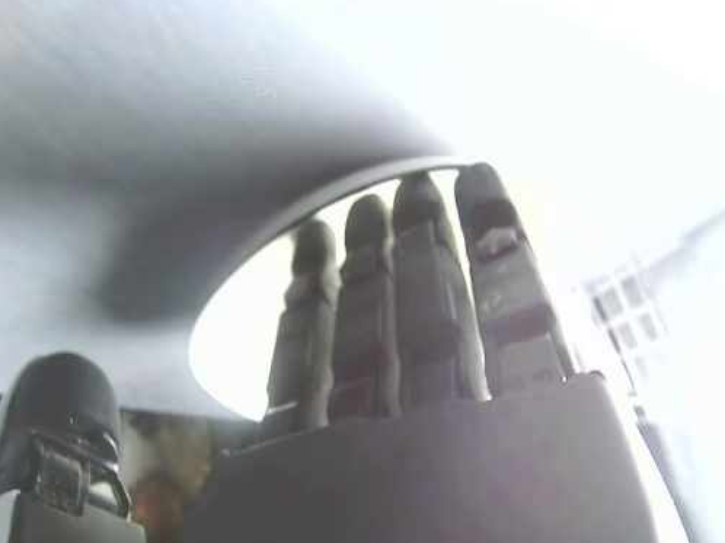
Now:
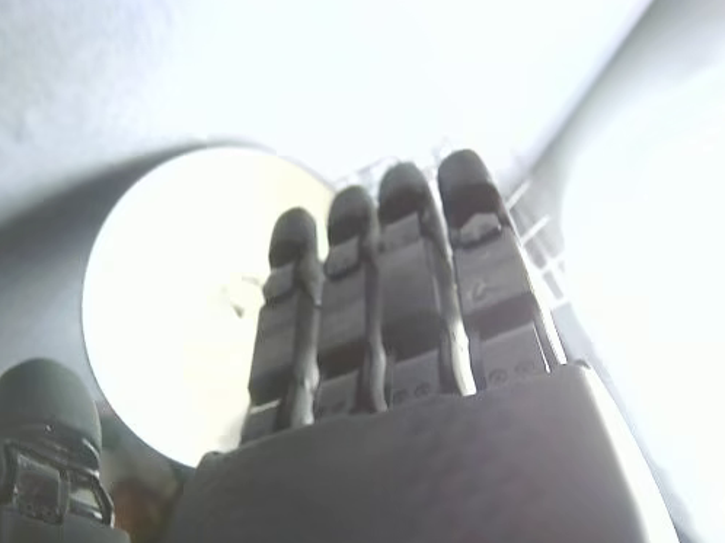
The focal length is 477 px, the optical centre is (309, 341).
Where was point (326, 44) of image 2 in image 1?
[565, 122]
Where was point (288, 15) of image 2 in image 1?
[548, 91]
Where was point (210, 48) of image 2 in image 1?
[453, 119]
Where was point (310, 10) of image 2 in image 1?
[572, 89]
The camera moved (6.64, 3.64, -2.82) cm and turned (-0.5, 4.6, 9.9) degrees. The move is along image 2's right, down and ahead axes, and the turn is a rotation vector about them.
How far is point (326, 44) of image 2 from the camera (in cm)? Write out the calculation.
Match in image 1: (565, 122)
Lens distortion: small
Corrected for the turn = (565, 122) rotated by (0.5, -4.6, -9.9) degrees = (479, 88)
Shift in x = 479 - 326 = 153 px
Pixels from centre = 479 - 309 = 170 px
Depth = (focal length * move right - pixels from centre * move ahead) / shift = (477 * 6.64 - 170 * (-2.82)) / 153 = (3167.28 - (-479.4)) / 153 = 3646.68 / 153 = 23.8 cm
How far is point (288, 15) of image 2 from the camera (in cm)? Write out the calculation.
Match in image 1: (548, 91)
Lens distortion: small
Corrected for the turn = (548, 91) rotated by (0.5, -4.6, -9.9) degrees = (458, 61)
Shift in x = 458 - 288 = 170 px
Pixels from centre = 458 - 309 = 149 px
Depth = (focal length * move right - pixels from centre * move ahead) / shift = (477 * 6.64 - 149 * (-2.82)) / 170 = (3167.28 - (-420.18)) / 170 = 3587.46 / 170 = 21.1 cm
